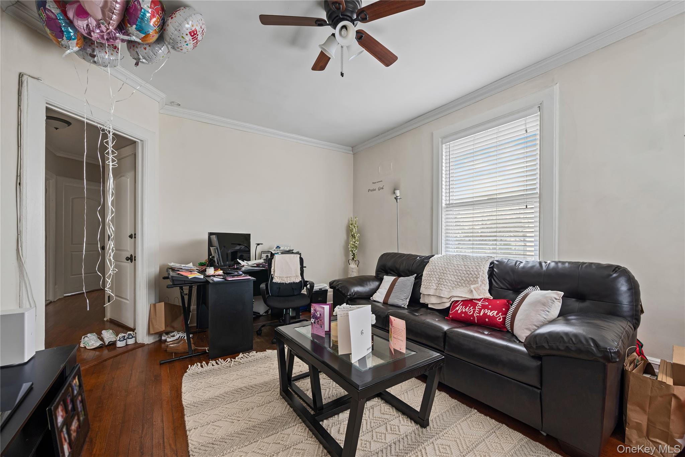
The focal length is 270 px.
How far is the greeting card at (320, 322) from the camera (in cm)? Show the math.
Edges: (322, 303), (320, 336)
Actual span across the line of sight ~ 21.5 cm
Span in the image = sqrt((322 - 320)**2 + (336 - 303)**2) = 33 px
Depth = focal length * actual span / span in the image = 270 * 21.5 / 33 = 175.9 cm
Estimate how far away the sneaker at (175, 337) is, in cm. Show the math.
Edges: (161, 339), (185, 334)
Actual span across the line of sight ~ 26.7 cm
Span in the image = sqrt((185 - 161)**2 + (339 - 334)**2) = 25 px
Depth = focal length * actual span / span in the image = 270 * 26.7 / 25 = 288.4 cm
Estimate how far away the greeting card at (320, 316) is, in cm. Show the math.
Edges: (319, 303), (319, 334)
Actual span across the line of sight ~ 21.1 cm
Span in the image = 334 - 303 = 31 px
Depth = focal length * actual span / span in the image = 270 * 21.1 / 31 = 183.8 cm
